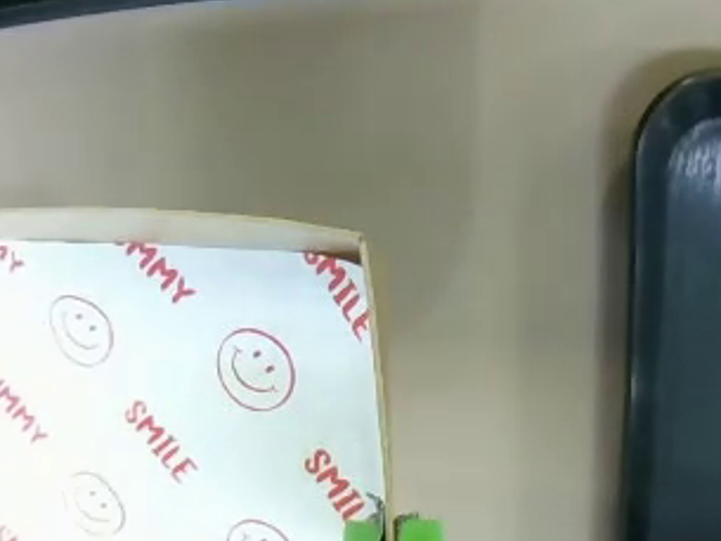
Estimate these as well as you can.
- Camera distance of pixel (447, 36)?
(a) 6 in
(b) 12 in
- b
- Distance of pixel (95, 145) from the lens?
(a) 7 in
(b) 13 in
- b
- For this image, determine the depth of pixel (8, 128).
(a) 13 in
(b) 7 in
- a
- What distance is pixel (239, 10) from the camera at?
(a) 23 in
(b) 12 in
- b
